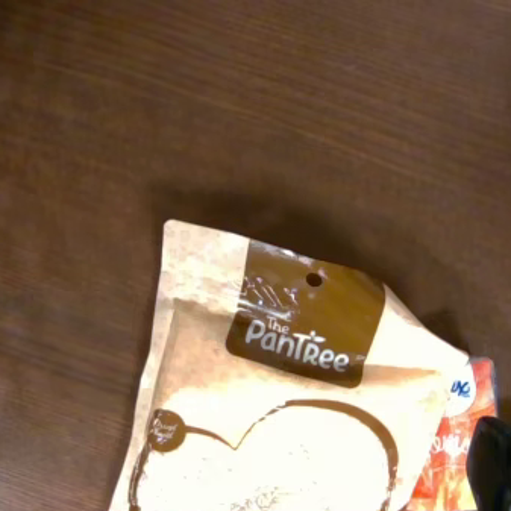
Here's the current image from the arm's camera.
What is the fingertip distance to the PanTree bag located at column 296, row 379? (in m) Answer: 0.157 metres
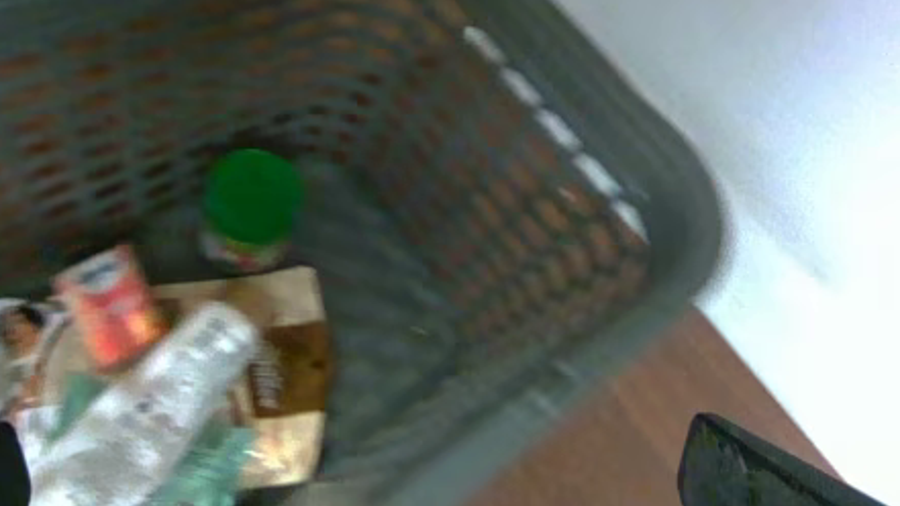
What is the fingertip distance to the ribbed green lid? (in m) Answer: 0.385 metres
